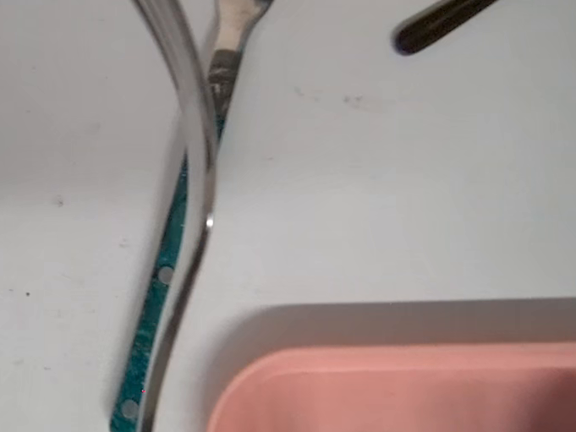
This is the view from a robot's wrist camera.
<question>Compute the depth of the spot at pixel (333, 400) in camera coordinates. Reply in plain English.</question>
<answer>I'd say 21.2cm.</answer>
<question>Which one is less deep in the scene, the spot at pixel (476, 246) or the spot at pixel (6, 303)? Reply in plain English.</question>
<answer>The spot at pixel (6, 303) sits closer.</answer>
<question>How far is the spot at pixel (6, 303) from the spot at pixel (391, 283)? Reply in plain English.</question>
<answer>Roughly 14.3cm in a straight line.</answer>
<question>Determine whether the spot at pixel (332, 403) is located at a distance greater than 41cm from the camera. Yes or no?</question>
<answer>No.</answer>
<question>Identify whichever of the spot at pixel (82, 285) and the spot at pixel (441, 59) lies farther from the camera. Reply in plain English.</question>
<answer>I think the spot at pixel (441, 59).</answer>
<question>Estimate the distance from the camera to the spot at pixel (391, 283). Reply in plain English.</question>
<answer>Roughly 22.5cm.</answer>
